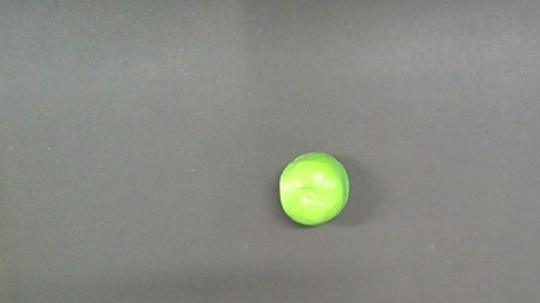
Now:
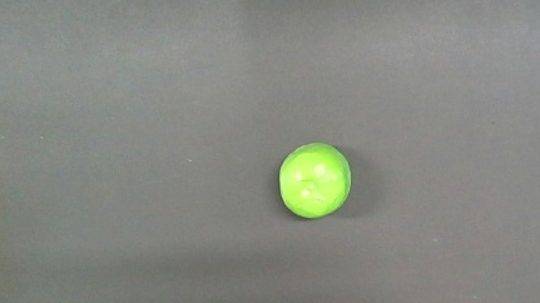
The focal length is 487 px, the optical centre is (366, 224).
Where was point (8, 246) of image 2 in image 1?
[14, 254]
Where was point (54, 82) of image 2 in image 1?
[62, 94]
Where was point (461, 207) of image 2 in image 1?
[457, 214]
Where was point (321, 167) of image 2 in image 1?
[320, 175]
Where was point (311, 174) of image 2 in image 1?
[310, 182]
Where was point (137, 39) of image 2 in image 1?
[142, 53]
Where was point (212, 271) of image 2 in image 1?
[213, 278]
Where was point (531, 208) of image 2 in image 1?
[526, 215]
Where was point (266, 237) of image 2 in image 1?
[266, 244]
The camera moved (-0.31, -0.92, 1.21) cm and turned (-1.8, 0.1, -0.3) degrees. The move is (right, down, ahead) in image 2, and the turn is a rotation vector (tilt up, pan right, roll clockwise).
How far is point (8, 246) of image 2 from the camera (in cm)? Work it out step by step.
Same point in image 1: (14, 254)
Lens distortion: too large to triangulate
Depth ~ 56.5 cm
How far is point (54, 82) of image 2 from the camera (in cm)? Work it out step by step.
Same point in image 1: (62, 94)
Lens distortion: small
With the camera's turn undone = (62, 94) rotated by (1.8, -0.1, 0.3) degrees = (59, 76)
Disparity in y = 76 - 82 = -6 px, too small to triangulate
Depth ~ 52.1 cm
